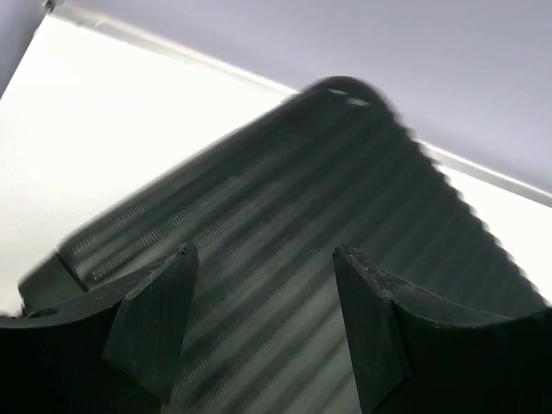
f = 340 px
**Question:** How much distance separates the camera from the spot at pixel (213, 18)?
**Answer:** 42.7cm.

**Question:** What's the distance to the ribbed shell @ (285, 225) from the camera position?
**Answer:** 24.8cm.

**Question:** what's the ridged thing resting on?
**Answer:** the ridged thing is lying on a flat white surface.

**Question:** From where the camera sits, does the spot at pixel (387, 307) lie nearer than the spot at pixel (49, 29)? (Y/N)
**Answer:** Y.

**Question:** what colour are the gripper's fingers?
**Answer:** black

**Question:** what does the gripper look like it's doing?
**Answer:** reaching towards a ridged object, maybe to grab it

